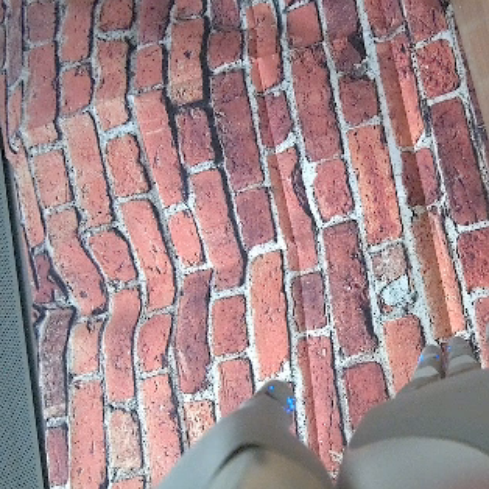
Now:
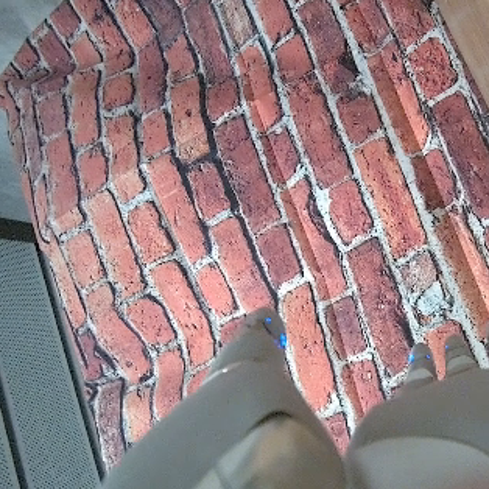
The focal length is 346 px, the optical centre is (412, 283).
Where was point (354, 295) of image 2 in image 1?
[323, 271]
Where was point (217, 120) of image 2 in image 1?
[215, 69]
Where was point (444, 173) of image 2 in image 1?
[431, 173]
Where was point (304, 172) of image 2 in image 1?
[295, 141]
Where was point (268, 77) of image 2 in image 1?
[275, 37]
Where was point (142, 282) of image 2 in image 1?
[110, 215]
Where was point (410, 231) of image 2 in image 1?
[388, 221]
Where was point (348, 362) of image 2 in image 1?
[305, 335]
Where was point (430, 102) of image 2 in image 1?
[429, 101]
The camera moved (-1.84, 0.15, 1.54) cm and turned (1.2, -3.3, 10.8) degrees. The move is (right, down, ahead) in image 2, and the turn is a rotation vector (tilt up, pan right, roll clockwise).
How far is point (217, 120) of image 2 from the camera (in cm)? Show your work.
Same point in image 1: (215, 69)
Lens distortion: small, but non-square pixels can throw off triangulation
Estimated depth ≈ 60.8 cm
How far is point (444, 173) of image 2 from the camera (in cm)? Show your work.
Same point in image 1: (431, 173)
Lens distortion: small, but non-square pixels can throw off triangulation
Estimated depth ≈ 53.2 cm
